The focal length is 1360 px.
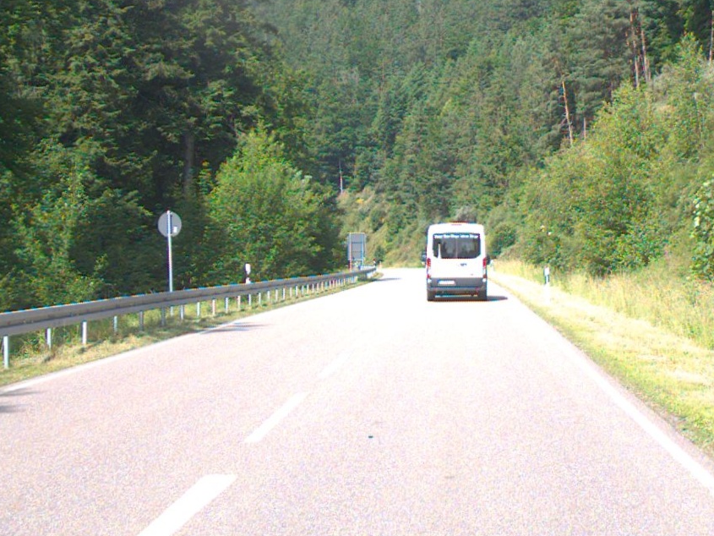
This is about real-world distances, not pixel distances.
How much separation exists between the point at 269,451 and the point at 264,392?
15.8 feet

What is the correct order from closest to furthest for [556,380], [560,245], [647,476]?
[647,476] → [556,380] → [560,245]

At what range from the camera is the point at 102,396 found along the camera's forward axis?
15.5m

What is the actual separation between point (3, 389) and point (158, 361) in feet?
13.9

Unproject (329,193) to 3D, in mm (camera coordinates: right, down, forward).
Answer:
(-1496, -3976, 76741)

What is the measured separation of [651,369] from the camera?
18.3 m

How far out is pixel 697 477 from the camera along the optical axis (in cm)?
943

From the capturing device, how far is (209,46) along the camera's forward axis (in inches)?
3058

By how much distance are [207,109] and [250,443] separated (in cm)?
6799

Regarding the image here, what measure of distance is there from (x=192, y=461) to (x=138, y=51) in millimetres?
67004

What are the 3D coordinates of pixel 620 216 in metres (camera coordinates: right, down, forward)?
(9.41, -1.73, 48.20)

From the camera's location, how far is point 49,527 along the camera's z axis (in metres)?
8.04

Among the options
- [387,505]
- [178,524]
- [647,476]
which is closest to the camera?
[178,524]

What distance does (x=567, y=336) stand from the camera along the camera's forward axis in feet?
85.9

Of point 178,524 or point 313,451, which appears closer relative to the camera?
point 178,524

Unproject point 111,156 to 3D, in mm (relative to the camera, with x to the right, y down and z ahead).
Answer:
(-13101, -5688, 74372)

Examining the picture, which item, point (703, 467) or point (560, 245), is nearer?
point (703, 467)

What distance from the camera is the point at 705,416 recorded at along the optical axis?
1286cm

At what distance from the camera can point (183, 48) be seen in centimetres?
7706

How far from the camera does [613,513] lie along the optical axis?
8150 mm

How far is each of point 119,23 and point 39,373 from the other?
57.7 meters

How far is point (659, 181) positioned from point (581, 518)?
140ft

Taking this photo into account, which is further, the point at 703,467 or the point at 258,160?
the point at 258,160
